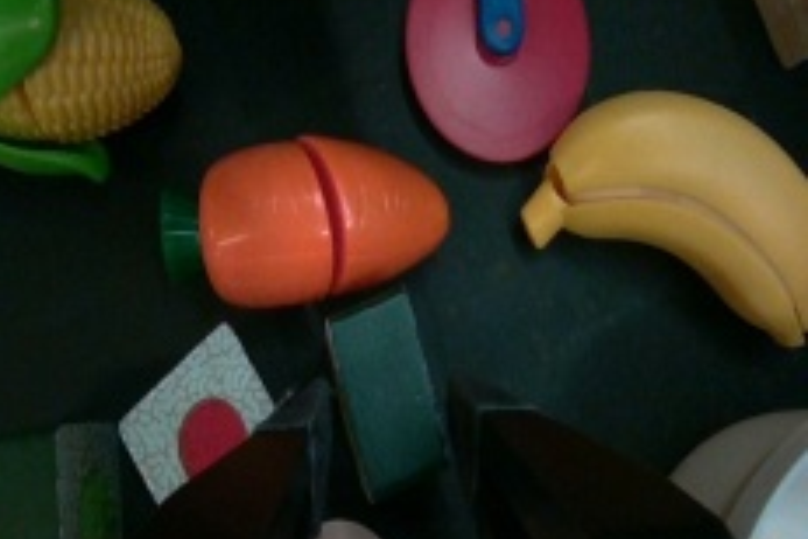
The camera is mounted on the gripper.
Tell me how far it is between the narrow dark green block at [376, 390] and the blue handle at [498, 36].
85 mm
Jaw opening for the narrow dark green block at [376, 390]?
21 mm
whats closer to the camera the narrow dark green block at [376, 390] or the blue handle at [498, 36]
The narrow dark green block
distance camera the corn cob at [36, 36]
133 mm
